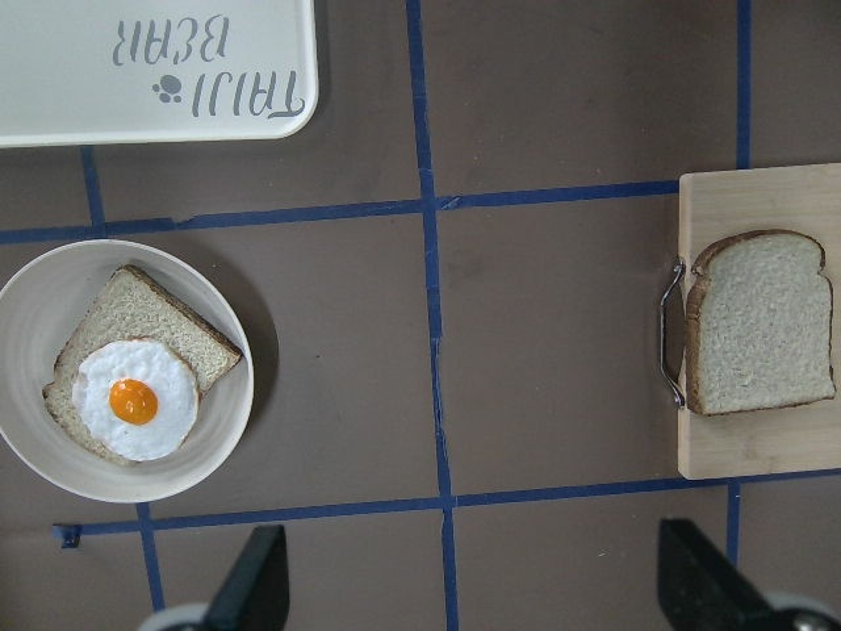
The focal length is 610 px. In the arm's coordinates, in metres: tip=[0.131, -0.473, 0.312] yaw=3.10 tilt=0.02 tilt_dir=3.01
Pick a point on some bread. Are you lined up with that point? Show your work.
Bread: at (760, 296)
Spot straight below the gripper: (429, 345)
Gap right in the picture ≈ 0.242 m
Gap up in the picture ≈ 0.033 m
Picture right, in the arm's axes = (cos(yaw), sin(yaw)) = (cos(3.10), sin(3.10)) = (-0.999, 0.042)
Picture up, in the arm's axes = (-sin(yaw), cos(yaw)) = (-0.042, -0.999)
Move = gap right × picture right + gap up × picture up = 0.242 × (-0.999, 0.042) + 0.033 × (-0.042, -0.999) = (-0.243, -0.023) m
Goal = tip + move = (0.131, -0.473) + (-0.243, -0.023) = (-0.112, -0.496) m
Length of the move = √((-0.243)² + (-0.023)²) = 0.244 m
Lined up (within 0.02 m)? 0.244 ≥ 0.02, so no
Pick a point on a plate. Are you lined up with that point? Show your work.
Plate: at (47, 296)
Spot straight below the gripper: (429, 345)
Gap right in the picture ≈ -0.279 m
Gap up in the picture ≈ 0.047 m
Picture right, in the arm's axes = (cos(yaw), sin(yaw)) = (cos(3.10), sin(3.10)) = (-0.999, 0.042)
Picture up, in the arm's axes = (-sin(yaw), cos(yaw)) = (-0.042, -0.999)
Move = gap right × picture right + gap up × picture up = -0.279 × (-0.999, 0.042) + 0.047 × (-0.042, -0.999) = (0.277, -0.059) m
Goal = tip + move = (0.131, -0.473) + (0.277, -0.059) = (0.408, -0.532) m
Length of the move = √(0.277² + (-0.059)²) = 0.283 m
Lined up (within 0.02 m)? 0.283 ≥ 0.02, so no
